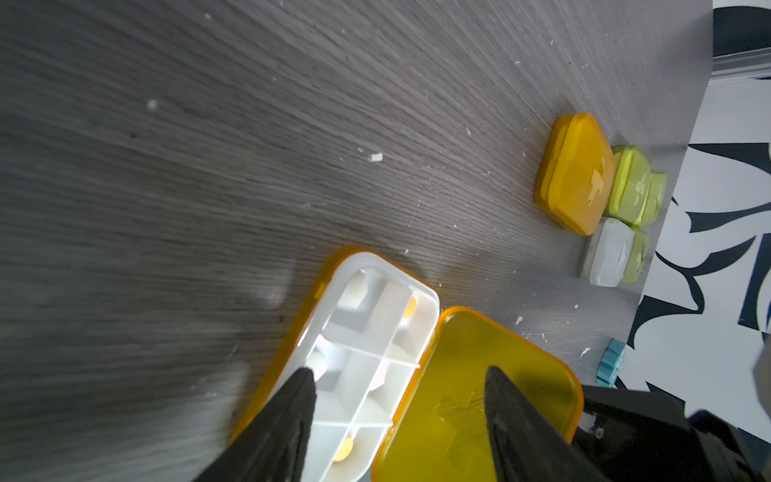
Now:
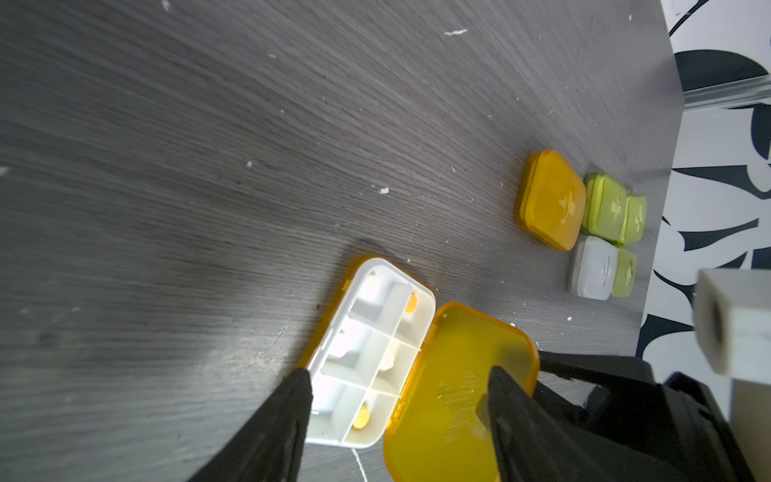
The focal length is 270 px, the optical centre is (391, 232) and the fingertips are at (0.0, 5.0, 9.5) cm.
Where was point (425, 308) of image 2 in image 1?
[426, 312]
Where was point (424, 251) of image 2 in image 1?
[426, 239]
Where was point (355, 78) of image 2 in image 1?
out of view
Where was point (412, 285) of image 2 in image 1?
[410, 286]
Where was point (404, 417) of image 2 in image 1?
[396, 438]
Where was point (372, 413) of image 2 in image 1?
[355, 443]
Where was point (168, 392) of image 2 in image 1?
out of view
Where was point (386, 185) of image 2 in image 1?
[379, 149]
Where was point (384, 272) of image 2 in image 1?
[373, 269]
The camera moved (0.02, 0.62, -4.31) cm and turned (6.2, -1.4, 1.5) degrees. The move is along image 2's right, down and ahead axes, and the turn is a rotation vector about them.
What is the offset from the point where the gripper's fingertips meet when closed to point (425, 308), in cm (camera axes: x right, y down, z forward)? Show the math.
Same point in image 1: (426, 312)
Lens distortion: small
Corrected for the turn = (426, 312) rotated by (-6.2, 1.4, -1.5) degrees = (437, 344)
Disparity in y = 344 - 308 = 36 px
Pixels from centre = 344 - 232 = 112 px
Depth = (focal length * move down - pixels from centre * move ahead) / disparity = (270 * 0.62 - 112 * (-4.31)) / 36 = (167.4 - (-482.72)) / 36 = 650.12 / 36 = 18.1 cm
Right of the camera ~ 2.3 cm
Down from the camera ~ 4.8 cm
Offset = (right, down, depth) - fingertips = (2.3, 4.8, 18.1) - (0.0, 5.0, 9.5) = (2.3, -0.2, 8.6) cm
Is that point where the fingertips would close? no
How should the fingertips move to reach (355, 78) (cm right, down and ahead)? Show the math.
Same point in image 1: out of view, so can't triangulate
Depth ~ 14.5 cm
Right of the camera ~ -2.0 cm
Down from the camera ~ -7.8 cm
Offset = (right, down, depth) - fingertips = (-2.0, -7.8, 14.5) - (0.0, 5.0, 9.5) = (-2.0, -12.8, 5.0) cm
Is that point where the fingertips would close? no
